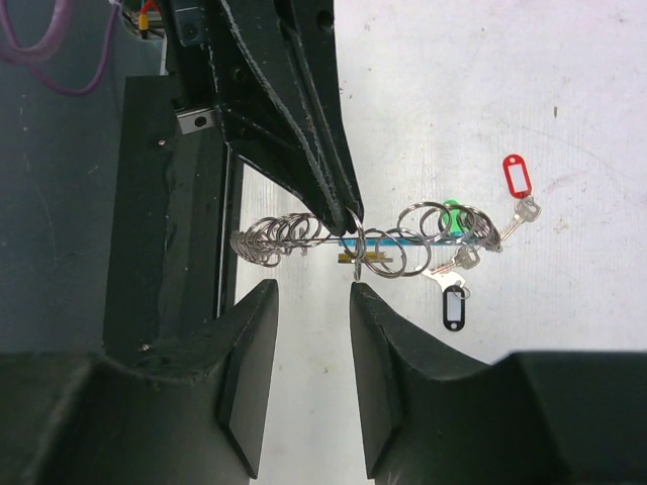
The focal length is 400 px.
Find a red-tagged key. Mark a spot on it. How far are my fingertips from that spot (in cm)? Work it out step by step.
Where the fingertips would meet: pixel (313, 291), depth ~ 14.9 cm
Red-tagged key: pixel (520, 186), depth ~ 42.3 cm
Forward = object depth - fingertip depth = 42.3 - 14.9 = 27.4 cm
Right of the fingertips ~ 21.6 cm
Down from the fingertips ~ -7.7 cm
Distance = sqrt(forward**2 + right**2 + down**2) = sqrt(27.4**2 + 21.6**2 + (-7.7)**2) = 35.7 cm
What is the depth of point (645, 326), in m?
0.395
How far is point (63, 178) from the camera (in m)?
0.493
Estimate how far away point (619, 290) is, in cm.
40.2
